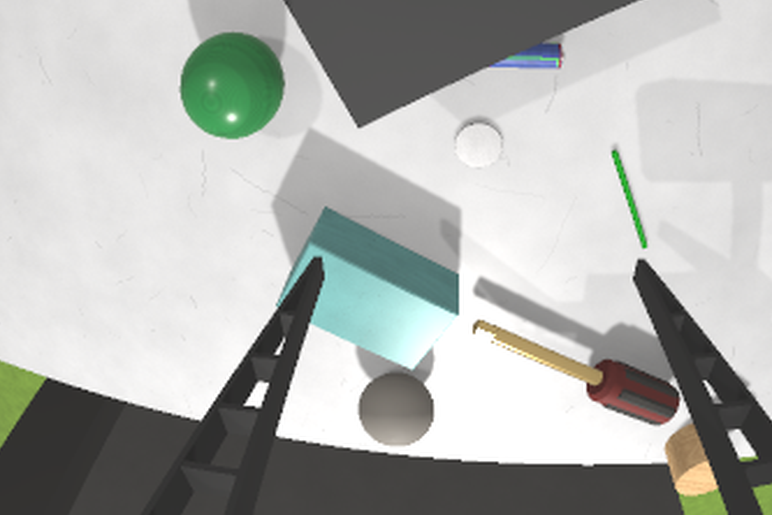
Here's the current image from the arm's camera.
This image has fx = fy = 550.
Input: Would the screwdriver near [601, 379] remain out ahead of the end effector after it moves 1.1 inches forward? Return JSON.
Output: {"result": true}
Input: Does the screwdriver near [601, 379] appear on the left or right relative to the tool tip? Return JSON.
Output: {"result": "right"}
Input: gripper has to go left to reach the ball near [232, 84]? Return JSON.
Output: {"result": true}
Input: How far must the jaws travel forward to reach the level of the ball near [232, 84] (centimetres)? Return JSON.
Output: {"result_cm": 4.2}
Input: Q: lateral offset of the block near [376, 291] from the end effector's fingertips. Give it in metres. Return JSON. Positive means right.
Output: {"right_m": -0.042}
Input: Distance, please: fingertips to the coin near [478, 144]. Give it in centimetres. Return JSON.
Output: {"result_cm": 8.1}
